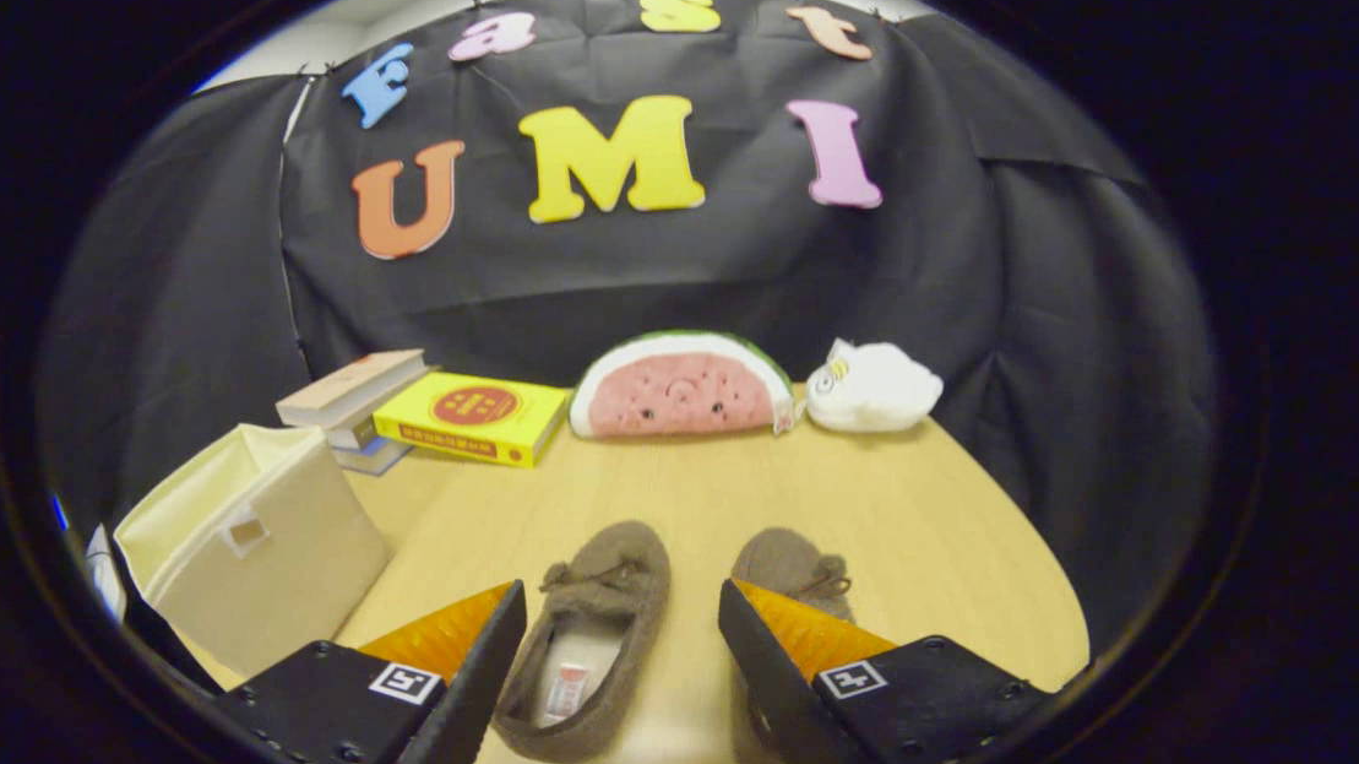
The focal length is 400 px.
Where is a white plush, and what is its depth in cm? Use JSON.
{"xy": [875, 389], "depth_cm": 43.2}
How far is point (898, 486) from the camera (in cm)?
35.7
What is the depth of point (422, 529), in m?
0.367
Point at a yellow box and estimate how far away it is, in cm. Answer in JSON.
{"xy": [472, 417], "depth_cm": 51.6}
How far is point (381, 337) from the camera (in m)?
0.841
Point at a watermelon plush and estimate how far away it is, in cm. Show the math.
Pixel: (685, 380)
Edge pixels: (579, 385), (788, 380)
Span in the image = sqrt((788 - 579)**2 + (385 - 380)**2) = 209 px
Physical span ~ 27.4 cm
Distance = focal length * physical span / span in the image = 400 * 27.4 / 209 = 52.4 cm
